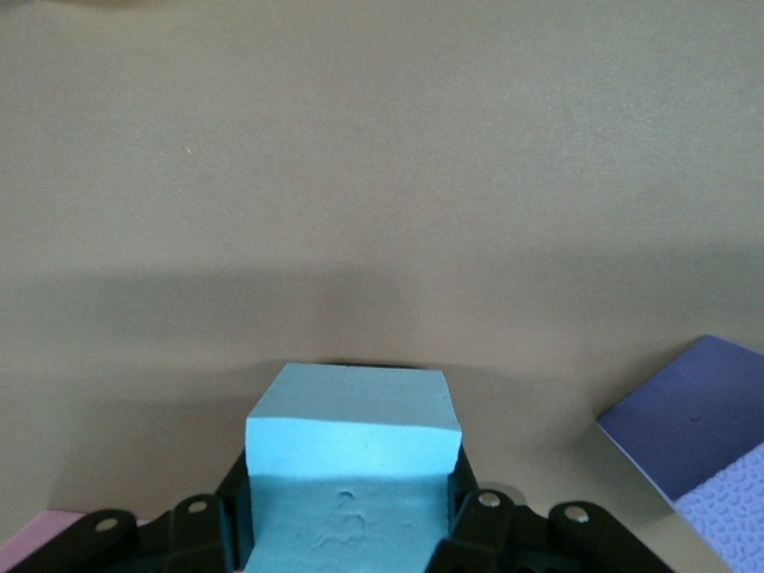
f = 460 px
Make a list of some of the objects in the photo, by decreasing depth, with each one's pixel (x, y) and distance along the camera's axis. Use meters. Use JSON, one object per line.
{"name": "purple foam block", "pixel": [45, 525], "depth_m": 0.208}
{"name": "purple foam block", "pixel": [695, 429], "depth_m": 0.159}

